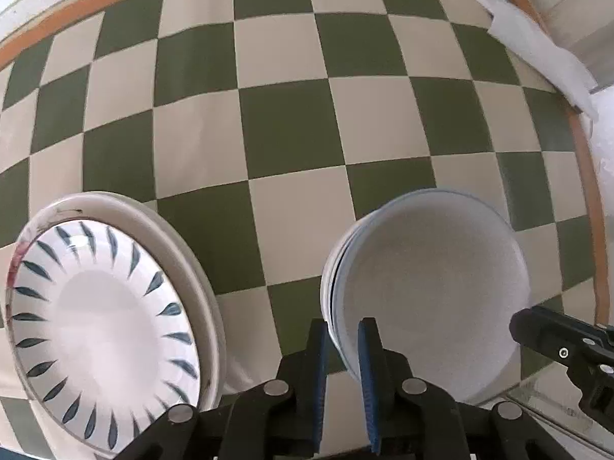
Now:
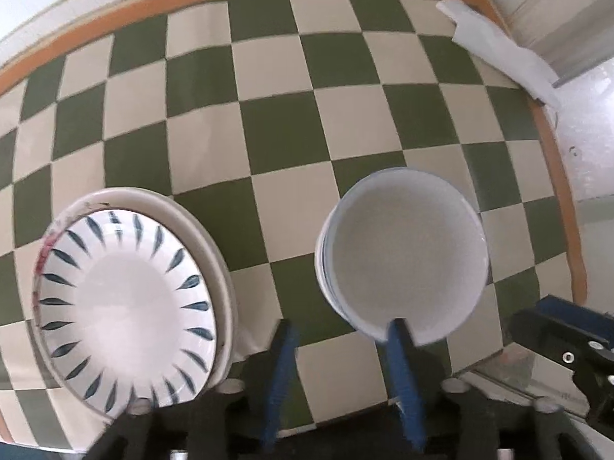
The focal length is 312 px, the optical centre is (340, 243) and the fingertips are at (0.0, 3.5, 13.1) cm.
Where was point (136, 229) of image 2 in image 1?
[109, 244]
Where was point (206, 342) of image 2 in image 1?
[188, 375]
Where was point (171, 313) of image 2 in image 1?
[151, 341]
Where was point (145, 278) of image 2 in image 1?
[122, 300]
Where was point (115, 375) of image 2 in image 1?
[93, 400]
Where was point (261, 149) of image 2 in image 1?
[262, 148]
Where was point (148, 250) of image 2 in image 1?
[124, 269]
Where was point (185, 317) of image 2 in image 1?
[165, 346]
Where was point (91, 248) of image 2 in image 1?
[64, 261]
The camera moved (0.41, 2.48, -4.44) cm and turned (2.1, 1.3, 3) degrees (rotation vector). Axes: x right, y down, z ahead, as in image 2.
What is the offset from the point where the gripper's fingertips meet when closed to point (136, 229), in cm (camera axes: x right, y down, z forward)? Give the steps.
Match in image 1: (109, 244)
Lens distortion: too large to triangulate
Depth: about 20.7 cm
Right of the camera: about -16.1 cm
Down from the camera: about -1.1 cm
From the fingertips = (right, down, depth) - fingertips = (-16.1, -1.1, 20.7) - (0.0, 3.5, 13.1) = (-16.1, -4.6, 7.6) cm
Between the fingers? no
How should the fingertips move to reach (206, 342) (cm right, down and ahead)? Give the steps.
Match in image 1: (188, 375)
Lens distortion: too large to triangulate
Depth: about 21.3 cm
Right of the camera: about -10.2 cm
Down from the camera: about 7.5 cm
From the fingertips = (right, down, depth) - fingertips = (-10.2, 7.5, 21.3) - (0.0, 3.5, 13.1) = (-10.2, 4.0, 8.2) cm
Between the fingers? no
